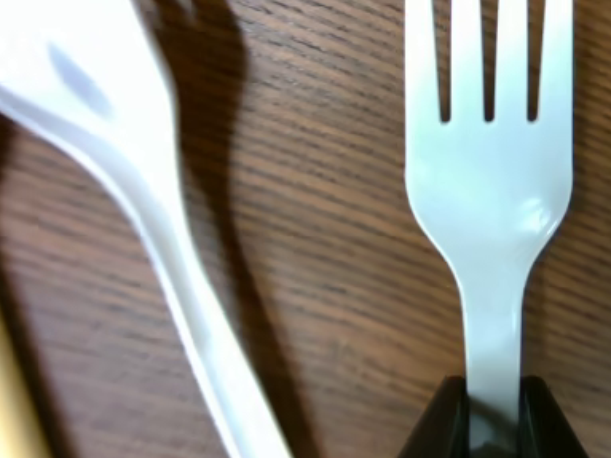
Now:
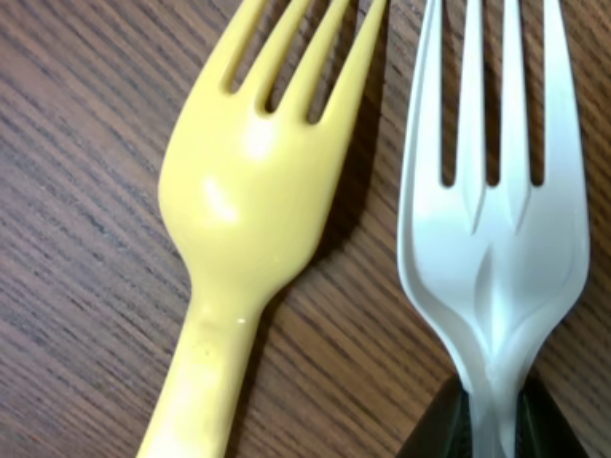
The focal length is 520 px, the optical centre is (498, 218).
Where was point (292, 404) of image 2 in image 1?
[70, 310]
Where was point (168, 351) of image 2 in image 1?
out of view
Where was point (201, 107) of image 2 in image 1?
out of view
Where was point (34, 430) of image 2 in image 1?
out of view
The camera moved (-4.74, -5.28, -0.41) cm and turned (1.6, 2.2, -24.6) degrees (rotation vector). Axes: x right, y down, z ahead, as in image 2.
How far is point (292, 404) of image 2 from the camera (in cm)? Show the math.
Match in image 1: (70, 310)
Lens distortion: too large to triangulate
Depth by eye ≈ 10.0 cm
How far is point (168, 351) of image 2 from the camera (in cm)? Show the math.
Match in image 1: out of view, so can't triangulate
Depth by eye ≈ 9.9 cm
